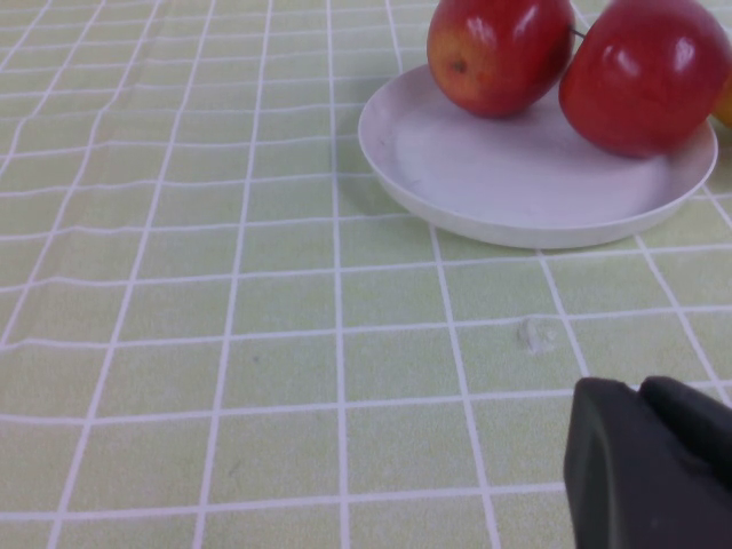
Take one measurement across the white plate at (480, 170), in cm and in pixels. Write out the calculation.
True size: about 16.9 cm
Edge pixels: (358, 139), (697, 189)
Size in the image = sqrt((697 - 358)^2 + (189 - 139)^2) = 343 px
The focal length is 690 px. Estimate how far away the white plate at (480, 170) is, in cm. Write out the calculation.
Depth = focal length * true size / size in the image = 690 * 16.9 / 343 = 34.0 cm
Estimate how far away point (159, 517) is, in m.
0.236
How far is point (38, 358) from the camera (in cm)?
29.3
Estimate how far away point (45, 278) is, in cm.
33.1
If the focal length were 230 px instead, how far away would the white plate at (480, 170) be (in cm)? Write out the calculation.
Depth = focal length * true size / size in the image = 230 * 16.9 / 343 = 11.3 cm
